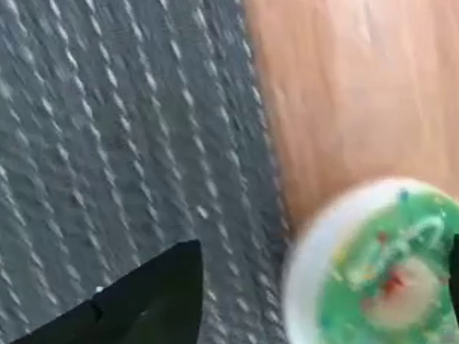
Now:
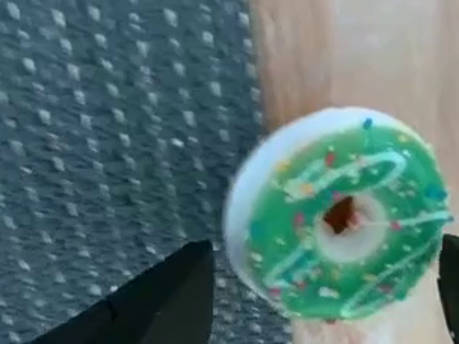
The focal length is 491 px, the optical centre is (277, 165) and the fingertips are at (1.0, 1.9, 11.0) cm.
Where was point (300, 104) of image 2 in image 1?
[316, 165]
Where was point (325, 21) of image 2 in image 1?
[333, 87]
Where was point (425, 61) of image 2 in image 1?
[430, 111]
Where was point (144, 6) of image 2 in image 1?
[163, 91]
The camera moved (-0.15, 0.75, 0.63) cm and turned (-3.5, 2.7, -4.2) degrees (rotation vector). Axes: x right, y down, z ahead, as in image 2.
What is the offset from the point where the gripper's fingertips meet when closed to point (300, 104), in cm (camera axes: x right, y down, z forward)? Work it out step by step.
Same point in image 1: (316, 165)
Lens distortion: small
Without the rotation = (316, 165) rotated by (3.5, -2.7, 4.2) degrees = (294, 137)
Parallax in y = 137 - 104 = 33 px
Pixels from centre = 137 - 165 = -28 px
Depth = (focal length · move down - pixels from centre · move ahead) / parallax = (491 · 0.75 - (-28) · 0.63) / 33 = (368.25 - (-17.64)) / 33 = 385.89 / 33 = 11.7 cm
Right of the camera = (x - centre x) · depth / focal length = (300 - 277) · 11.7 / 491 = 0.5 cm
Down from the camera = (y - centre y) · depth / focal length = (104 - 165) · 11.7 / 491 = -1.5 cm
Offset = (right, down, depth) - fingertips = (0.5, -1.5, 11.7) - (1.0, 1.9, 11.0) = (-0.5, -3.4, 0.7) cm
Between the fingers? no
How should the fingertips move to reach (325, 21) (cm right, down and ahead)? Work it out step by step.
Same point in image 1: (333, 87)
Lens distortion: small
Without the rotation = (333, 87) rotated by (3.5, -2.7, 4.2) degrees = (317, 60)
Parallax in y = 60 - 21 = 39 px
Pixels from centre = 60 - 165 = -105 px
Depth = (focal length · move down - pixels from centre · move ahead) / parallax = (491 · 0.75 - (-105) · 0.63) / 39 = (368.25 - (-66.15)) / 39 = 434.4 / 39 = 11.1 cm
Right of the camera = (x - centre x) · depth / focal length = (325 - 277) · 11.1 / 491 = 1.1 cm
Down from the camera = (y - centre y) · depth / focal length = (21 - 165) · 11.1 / 491 = -3.3 cm
Offset = (right, down, depth) - fingertips = (1.1, -3.3, 11.1) - (1.0, 1.9, 11.0) = (0.1, -5.2, 0.1) cm
Between the fingers? no
